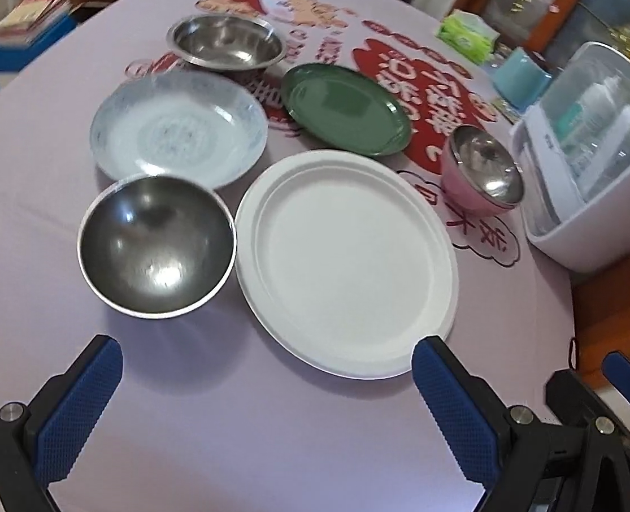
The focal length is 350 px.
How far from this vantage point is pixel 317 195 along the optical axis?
35.5cm

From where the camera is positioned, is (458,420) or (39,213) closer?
(458,420)

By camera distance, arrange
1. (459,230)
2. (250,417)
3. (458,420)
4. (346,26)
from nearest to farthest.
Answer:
(458,420) → (250,417) → (459,230) → (346,26)

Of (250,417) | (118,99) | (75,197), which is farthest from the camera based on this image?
(118,99)

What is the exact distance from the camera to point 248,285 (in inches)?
10.63

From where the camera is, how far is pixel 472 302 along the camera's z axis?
1.188 feet

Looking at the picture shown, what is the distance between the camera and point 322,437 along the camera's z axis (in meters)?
0.25

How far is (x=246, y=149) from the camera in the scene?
1.110 ft

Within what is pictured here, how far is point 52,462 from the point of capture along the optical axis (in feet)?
0.18

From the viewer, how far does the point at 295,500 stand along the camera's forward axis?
0.22 meters

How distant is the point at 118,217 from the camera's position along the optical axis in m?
0.23

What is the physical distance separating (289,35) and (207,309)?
46.7 cm

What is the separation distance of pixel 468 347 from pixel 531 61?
0.65 metres

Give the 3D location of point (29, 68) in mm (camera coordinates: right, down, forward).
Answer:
(-392, -266, 312)

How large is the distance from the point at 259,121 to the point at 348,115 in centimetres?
13.4

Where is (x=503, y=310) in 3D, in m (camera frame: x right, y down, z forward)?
(0.229, 0.066, 0.373)

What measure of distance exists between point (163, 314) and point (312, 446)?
6.06 inches

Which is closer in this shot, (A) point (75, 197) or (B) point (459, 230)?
(A) point (75, 197)

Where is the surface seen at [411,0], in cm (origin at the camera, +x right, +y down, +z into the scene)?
(58.2, -135.3, 145.9)

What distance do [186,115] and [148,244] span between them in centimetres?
17.8

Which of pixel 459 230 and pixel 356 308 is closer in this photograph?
pixel 356 308

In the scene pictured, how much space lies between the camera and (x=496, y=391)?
1.058 ft

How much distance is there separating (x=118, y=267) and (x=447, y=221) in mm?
355
